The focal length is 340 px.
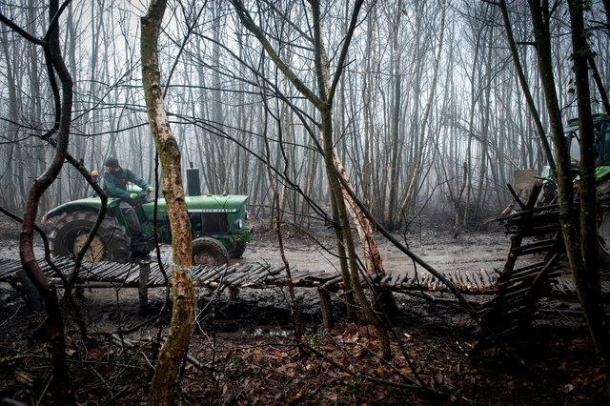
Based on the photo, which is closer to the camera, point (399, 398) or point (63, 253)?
point (399, 398)

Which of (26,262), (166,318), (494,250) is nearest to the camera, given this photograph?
(26,262)

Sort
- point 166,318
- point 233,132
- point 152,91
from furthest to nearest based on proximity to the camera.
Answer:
point 233,132, point 166,318, point 152,91

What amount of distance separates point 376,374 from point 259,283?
5.22 feet

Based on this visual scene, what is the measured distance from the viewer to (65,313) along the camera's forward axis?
225cm

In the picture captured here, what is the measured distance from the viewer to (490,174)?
2272 cm

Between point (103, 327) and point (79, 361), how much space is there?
224 cm

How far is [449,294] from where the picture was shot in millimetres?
4293

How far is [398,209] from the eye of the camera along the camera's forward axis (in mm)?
9758

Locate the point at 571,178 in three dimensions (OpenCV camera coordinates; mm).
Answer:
(1319, -120, 1680)

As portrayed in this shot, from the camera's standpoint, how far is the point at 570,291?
10.2 ft

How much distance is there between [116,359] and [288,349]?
53.2 inches

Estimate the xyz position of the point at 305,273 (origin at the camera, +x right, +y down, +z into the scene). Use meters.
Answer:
(0.01, 0.85, 4.12)

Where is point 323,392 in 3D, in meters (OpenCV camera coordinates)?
(0.13, 1.29, 2.31)

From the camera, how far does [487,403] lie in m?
2.25

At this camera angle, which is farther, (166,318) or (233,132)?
(233,132)

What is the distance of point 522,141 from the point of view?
11.3 meters

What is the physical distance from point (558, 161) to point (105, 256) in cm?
630

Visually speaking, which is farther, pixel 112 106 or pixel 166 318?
pixel 166 318

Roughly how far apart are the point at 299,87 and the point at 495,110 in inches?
595

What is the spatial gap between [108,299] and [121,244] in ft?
3.63

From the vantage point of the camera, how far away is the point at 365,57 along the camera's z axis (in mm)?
8125

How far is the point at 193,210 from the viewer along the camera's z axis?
622cm
